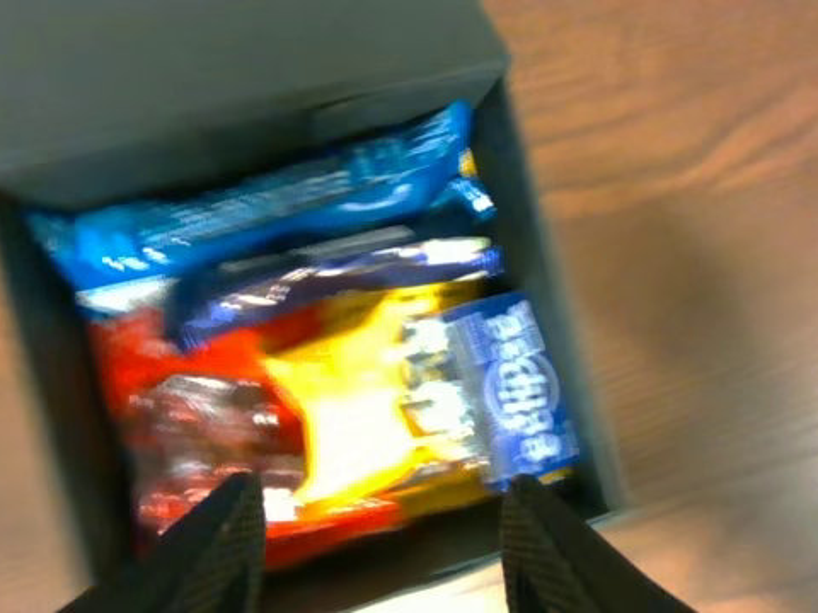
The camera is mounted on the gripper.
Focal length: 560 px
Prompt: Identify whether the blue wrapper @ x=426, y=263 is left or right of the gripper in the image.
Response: Right.

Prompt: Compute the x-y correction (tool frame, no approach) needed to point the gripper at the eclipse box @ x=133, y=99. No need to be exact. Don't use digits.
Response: Left by nine centimetres and up by five centimetres.

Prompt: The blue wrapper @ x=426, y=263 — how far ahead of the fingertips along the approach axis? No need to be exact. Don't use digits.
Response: Fourteen centimetres.

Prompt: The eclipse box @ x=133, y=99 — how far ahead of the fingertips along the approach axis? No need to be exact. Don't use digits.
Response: Fourteen centimetres.

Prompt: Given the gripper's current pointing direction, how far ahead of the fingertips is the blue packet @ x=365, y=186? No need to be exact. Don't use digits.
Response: Fifteen centimetres.

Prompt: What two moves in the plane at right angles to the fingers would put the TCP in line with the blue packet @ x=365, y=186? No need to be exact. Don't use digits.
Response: Left by zero centimetres and up by two centimetres.

